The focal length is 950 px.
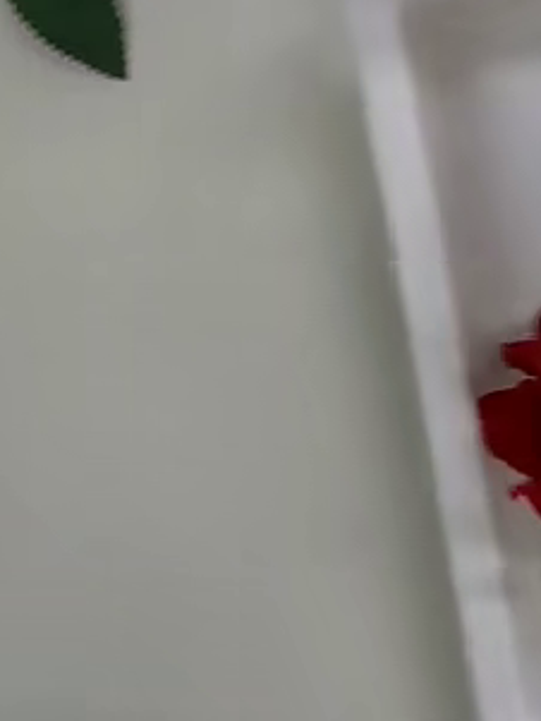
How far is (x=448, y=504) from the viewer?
0.861 feet

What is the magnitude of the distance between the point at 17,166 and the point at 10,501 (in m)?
0.121

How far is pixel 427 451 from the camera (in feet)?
0.955

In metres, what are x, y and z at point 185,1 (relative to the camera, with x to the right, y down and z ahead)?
(-0.026, -0.109, 0.292)

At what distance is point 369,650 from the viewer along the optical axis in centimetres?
30.7

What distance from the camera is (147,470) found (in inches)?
12.64

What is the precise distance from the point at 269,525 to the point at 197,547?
0.028 metres

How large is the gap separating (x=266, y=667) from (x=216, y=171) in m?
0.167

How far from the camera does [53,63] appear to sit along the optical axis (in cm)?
30.8

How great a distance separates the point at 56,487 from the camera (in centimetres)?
33.3

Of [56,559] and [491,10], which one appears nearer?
[491,10]

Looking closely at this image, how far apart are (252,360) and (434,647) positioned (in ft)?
0.356

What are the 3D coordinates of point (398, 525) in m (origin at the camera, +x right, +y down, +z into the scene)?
(0.040, 0.052, 0.297)

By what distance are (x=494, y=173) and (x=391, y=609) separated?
0.138m

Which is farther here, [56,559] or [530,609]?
[56,559]

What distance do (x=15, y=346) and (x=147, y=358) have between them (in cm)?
5.1

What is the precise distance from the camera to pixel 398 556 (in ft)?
0.982

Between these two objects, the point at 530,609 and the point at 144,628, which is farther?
the point at 144,628

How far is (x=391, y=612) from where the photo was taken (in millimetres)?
303

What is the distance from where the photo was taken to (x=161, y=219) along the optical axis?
0.305 metres

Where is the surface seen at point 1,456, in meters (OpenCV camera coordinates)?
(-0.099, 0.035, 0.338)
